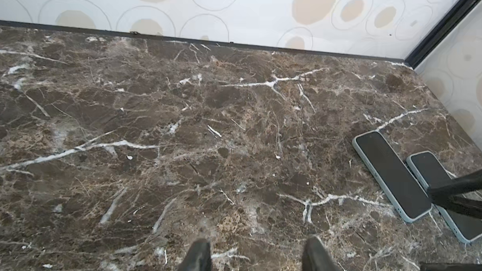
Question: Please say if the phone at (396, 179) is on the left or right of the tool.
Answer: right

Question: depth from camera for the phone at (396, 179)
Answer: 45.6 cm

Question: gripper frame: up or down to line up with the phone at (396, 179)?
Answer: down

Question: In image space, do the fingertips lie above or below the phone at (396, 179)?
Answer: below

